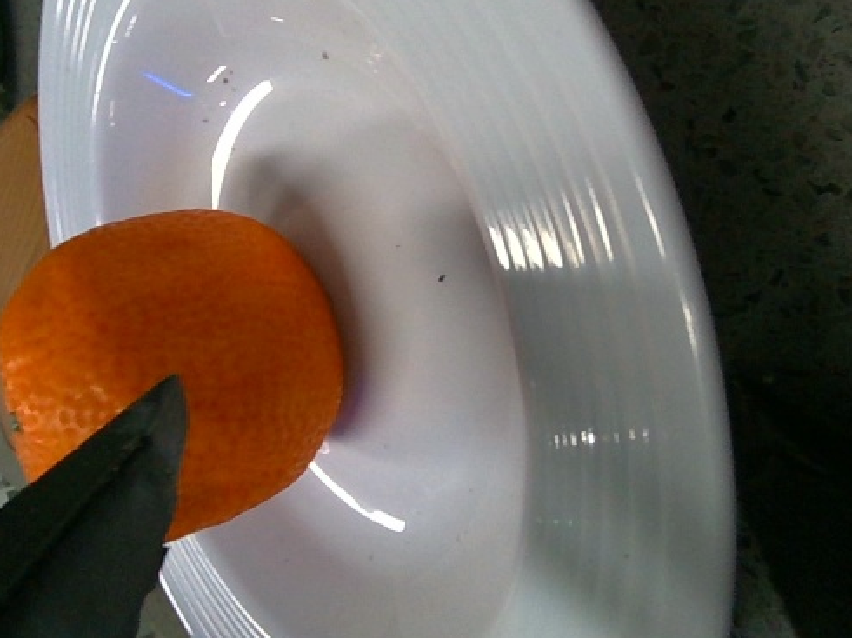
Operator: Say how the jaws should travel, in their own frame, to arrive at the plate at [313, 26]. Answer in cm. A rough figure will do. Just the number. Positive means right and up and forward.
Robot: [-2, 4, 6]
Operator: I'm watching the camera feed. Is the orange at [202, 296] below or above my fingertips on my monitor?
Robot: above
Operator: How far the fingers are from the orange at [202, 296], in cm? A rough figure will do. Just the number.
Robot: 6
